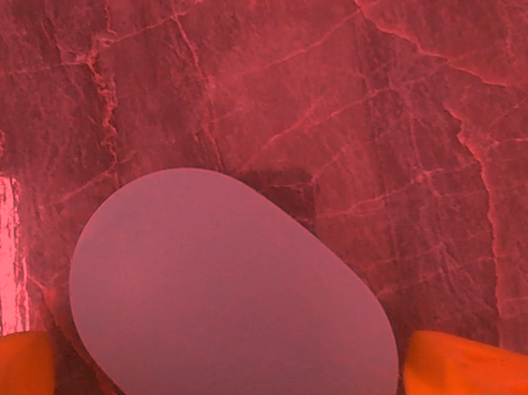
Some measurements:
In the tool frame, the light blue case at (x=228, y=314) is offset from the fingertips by 0.00 m left, 0.02 m up and 0.01 m back.
